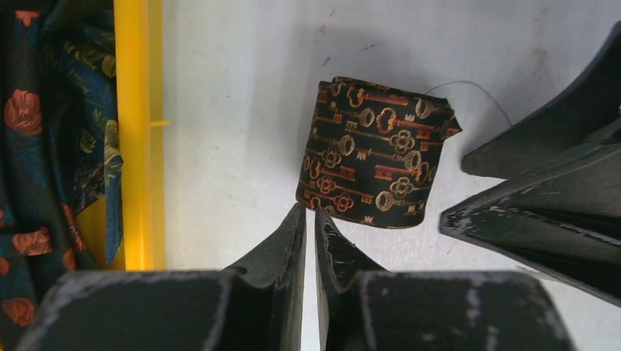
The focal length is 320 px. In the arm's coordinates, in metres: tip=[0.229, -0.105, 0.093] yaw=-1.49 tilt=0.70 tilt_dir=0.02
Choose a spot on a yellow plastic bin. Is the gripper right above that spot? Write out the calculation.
Yellow plastic bin: pixel (140, 256)
Where the gripper would land: (305, 195)
Gap right in the image ≈ -0.092 m
Gap up in the image ≈ -0.032 m
Image right, in the arm's axes = (cos(yaw), sin(yaw)) = (cos(-1.49), sin(-1.49)) = (0.081, -0.997)
Image up, in the arm's axes = (-sin(yaw), cos(yaw)) = (0.997, 0.081)
Move = gap right × image right + gap up × image up = -0.092 × (0.081, -0.997) + (-0.032) × (0.997, 0.081) = (-0.039, 0.089) m
Target = tip + move = (0.229, -0.105) + (-0.039, 0.089) = (0.190, -0.016) m
Distance to move = √((-0.039)² + 0.089²) = 0.097 m
Lined up (within 0.02 m)? 0.097 ≥ 0.02, so no
